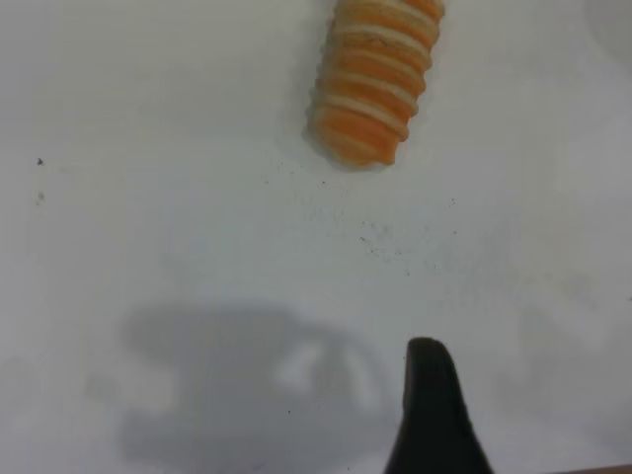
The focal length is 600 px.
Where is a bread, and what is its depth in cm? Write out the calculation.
Pixel: (375, 80)
Endpoints: (321, 64), (424, 90)
Apparent size = √((424 − 321)² + (90 − 64)²) = 106 px
Actual size ≈ 5.5 cm
Distance from the camera = focal length × actual size ÷ apparent size = 600 × 5.5 ÷ 106 = 31.1 cm
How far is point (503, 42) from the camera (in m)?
0.382
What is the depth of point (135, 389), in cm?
31.3
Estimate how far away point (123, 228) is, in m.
0.329
